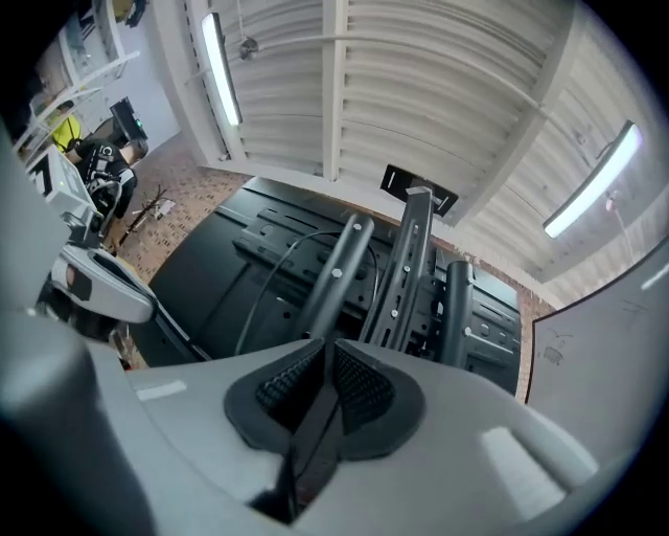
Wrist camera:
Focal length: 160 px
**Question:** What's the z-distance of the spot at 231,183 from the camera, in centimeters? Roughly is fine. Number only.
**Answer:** 157

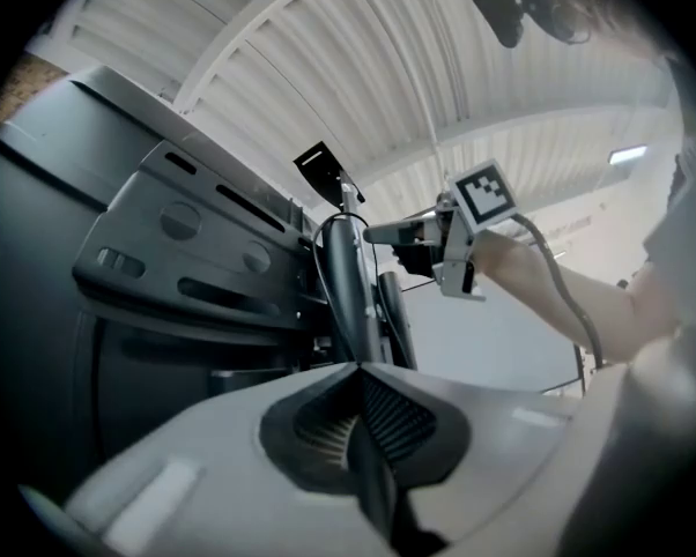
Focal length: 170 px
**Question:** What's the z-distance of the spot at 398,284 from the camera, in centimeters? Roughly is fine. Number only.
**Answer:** 39

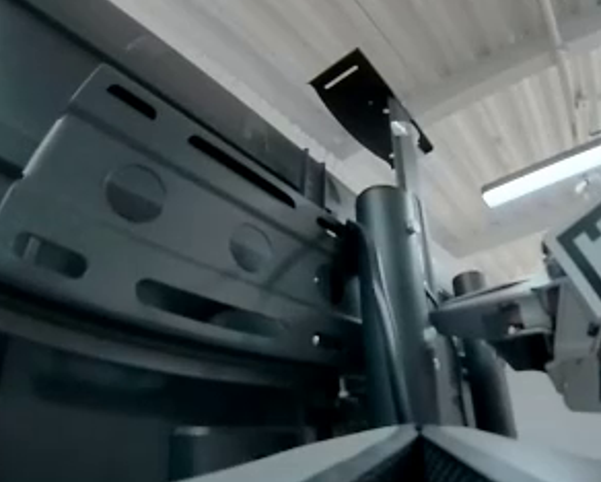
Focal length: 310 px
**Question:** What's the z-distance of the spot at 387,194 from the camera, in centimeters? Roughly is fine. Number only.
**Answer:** 24

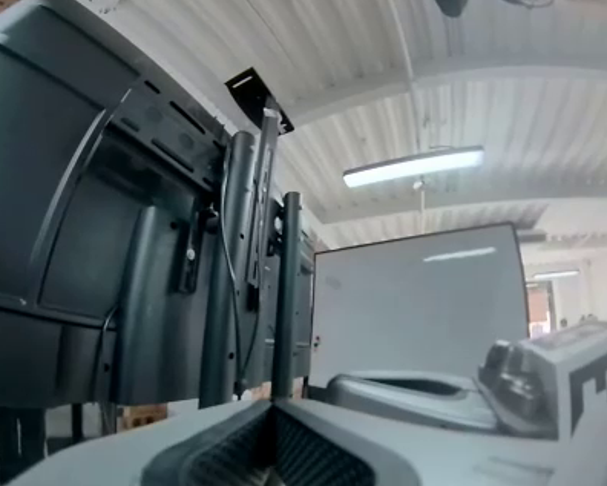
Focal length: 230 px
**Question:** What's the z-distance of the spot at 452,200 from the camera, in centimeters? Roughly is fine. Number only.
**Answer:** 271

